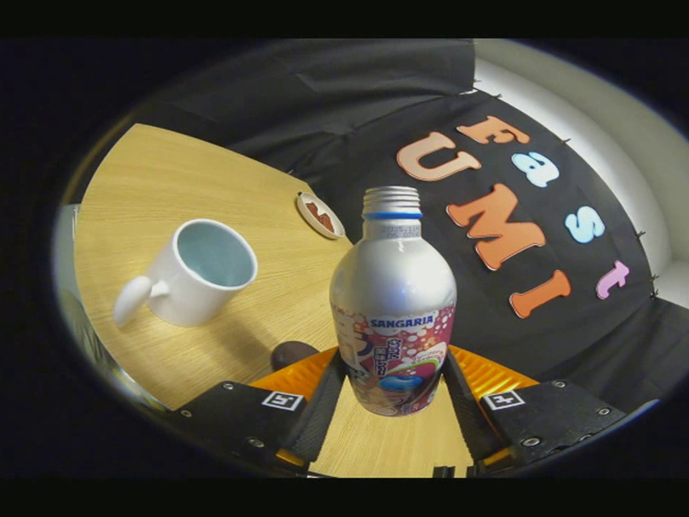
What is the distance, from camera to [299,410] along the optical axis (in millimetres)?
69

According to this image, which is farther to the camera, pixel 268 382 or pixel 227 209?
pixel 227 209

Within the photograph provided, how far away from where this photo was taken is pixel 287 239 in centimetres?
51.4

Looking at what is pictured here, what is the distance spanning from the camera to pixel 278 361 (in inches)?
9.95

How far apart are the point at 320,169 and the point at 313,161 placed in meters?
0.06

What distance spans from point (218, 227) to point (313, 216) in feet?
1.67

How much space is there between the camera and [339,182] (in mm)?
1037

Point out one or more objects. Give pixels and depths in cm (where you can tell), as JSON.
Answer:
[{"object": "white wall", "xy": [611, 143]}, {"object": "wooden table", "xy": [159, 172]}, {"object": "silver aluminium bottle", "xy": [392, 301], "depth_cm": 9.5}, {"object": "white mug", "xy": [199, 273]}, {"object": "small round coaster", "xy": [319, 215]}]

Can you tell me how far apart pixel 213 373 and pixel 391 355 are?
181 millimetres

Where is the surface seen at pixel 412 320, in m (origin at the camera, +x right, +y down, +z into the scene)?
(0.029, 0.032, 0.096)

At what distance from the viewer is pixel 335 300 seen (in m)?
0.11

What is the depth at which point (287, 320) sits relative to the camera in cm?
33.1

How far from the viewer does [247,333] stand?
24.6 cm

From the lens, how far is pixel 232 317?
243 mm

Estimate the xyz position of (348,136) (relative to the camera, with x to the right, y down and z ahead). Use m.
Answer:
(-0.012, -0.720, 1.034)

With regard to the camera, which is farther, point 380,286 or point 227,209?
point 227,209

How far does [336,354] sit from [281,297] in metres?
0.24

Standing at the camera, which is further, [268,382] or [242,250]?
[242,250]
